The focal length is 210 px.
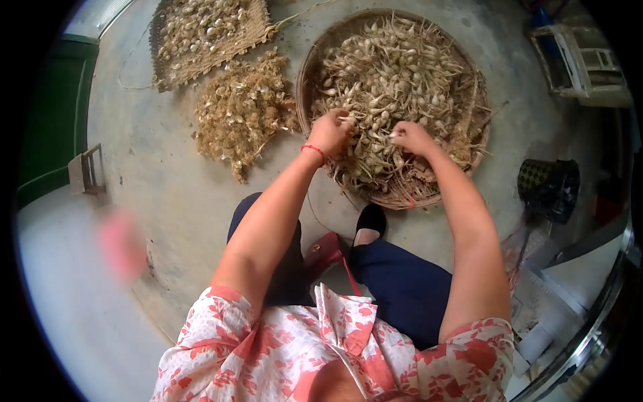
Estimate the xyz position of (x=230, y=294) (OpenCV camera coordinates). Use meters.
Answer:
(-0.119, 0.112, 0.204)

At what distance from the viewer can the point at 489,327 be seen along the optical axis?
13.7 cm

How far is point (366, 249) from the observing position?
0.546m

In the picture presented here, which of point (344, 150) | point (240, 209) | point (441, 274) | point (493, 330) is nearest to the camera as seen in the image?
point (493, 330)

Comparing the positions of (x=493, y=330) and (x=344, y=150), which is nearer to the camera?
(x=493, y=330)

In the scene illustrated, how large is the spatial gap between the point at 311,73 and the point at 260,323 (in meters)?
0.573

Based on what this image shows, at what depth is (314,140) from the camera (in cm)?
35.2

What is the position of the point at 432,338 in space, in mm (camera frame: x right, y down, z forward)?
(126, 176, 192)

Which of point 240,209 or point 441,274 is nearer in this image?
point 441,274

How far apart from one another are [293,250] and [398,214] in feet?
1.151

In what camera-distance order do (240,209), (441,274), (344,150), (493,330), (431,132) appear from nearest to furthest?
(493,330) < (441,274) < (240,209) < (344,150) < (431,132)

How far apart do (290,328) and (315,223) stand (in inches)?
15.86

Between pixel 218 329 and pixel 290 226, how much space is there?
192 mm

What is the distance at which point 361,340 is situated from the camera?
20.2 cm

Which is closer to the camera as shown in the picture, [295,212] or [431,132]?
[295,212]

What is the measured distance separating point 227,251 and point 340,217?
0.385m

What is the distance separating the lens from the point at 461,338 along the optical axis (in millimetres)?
151

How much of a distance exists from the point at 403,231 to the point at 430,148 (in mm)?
337

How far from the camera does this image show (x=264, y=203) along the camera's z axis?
0.976 ft

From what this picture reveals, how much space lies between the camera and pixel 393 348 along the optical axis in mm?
189

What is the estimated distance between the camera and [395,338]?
20.8 cm

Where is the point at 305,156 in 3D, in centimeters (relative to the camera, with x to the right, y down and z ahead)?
(-4.4, -7.0, 33.4)

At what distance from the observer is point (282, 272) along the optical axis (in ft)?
1.388
